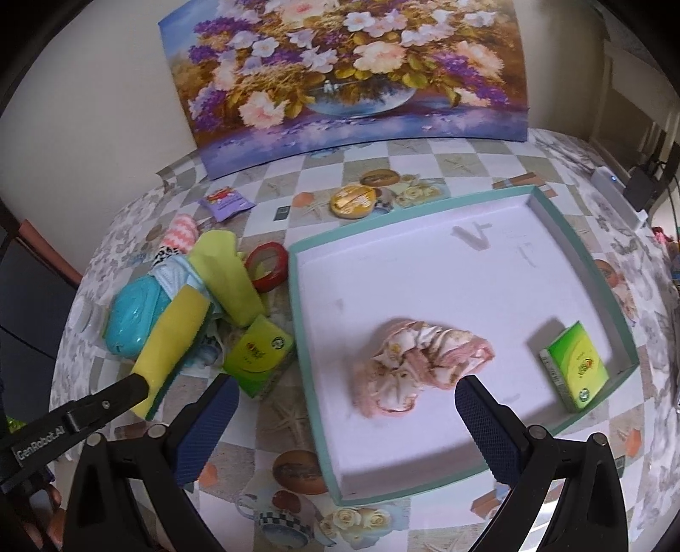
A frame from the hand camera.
* **camera-to-tray at (x=425, y=487) distance (mm):** 133
* **measured depth of the crumpled pink floral scrunchie at (x=415, y=365) (mm):** 178
* **the spot at (x=171, y=201) z-depth (mm):** 445
* **Distance (the crumpled pink floral scrunchie at (x=415, y=365), the tray at (x=425, y=487)) (mm):** 89
* **which farther the spot at (x=364, y=226) vs the spot at (x=148, y=140):** spot at (x=148, y=140)
* **farther from lens, the spot at (x=245, y=123) or the spot at (x=450, y=176):** spot at (x=245, y=123)
* **depth of the spot at (x=478, y=260) (mm):** 227
